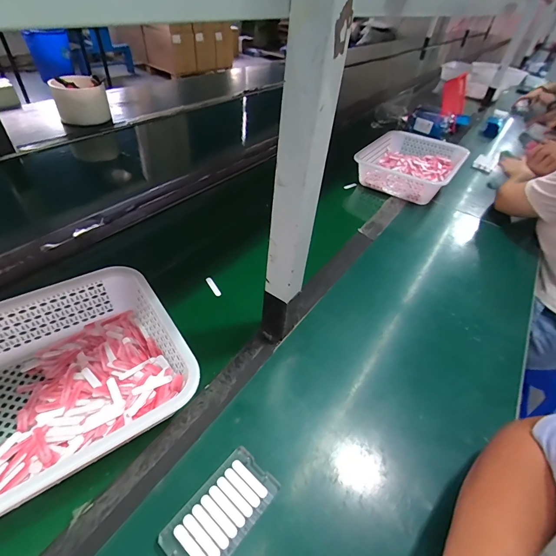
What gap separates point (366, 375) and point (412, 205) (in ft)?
2.011

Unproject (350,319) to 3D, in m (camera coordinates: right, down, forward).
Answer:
(0.132, 0.076, 0.598)

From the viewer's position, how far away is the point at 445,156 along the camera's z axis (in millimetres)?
1130

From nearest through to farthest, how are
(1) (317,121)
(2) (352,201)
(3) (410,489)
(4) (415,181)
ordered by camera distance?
1. (1) (317,121)
2. (3) (410,489)
3. (4) (415,181)
4. (2) (352,201)

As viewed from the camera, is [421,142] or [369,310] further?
[421,142]

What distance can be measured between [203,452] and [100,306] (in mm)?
284

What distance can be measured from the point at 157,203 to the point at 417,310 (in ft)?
2.145

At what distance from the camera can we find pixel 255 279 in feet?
1.997

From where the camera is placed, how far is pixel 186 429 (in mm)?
426

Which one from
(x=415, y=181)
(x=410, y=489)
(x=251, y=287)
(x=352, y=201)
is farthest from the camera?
(x=352, y=201)

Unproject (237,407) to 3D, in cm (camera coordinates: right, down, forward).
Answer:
(-5.5, 17.6, 44.8)

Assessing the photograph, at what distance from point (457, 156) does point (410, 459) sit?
1.057 m

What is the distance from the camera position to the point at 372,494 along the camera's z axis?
1.300 ft

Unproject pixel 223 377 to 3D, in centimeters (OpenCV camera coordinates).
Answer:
(-8.0, 14.8, 48.7)

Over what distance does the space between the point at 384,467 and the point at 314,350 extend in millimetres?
186

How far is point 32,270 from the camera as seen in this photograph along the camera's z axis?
63.1 cm

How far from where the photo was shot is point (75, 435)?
393 mm

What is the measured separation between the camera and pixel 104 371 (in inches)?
17.85

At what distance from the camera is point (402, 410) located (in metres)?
0.486

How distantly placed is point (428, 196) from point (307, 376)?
0.676m

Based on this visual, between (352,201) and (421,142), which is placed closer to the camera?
(352,201)

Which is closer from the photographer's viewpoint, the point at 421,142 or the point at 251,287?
the point at 251,287

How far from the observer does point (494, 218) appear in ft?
3.108
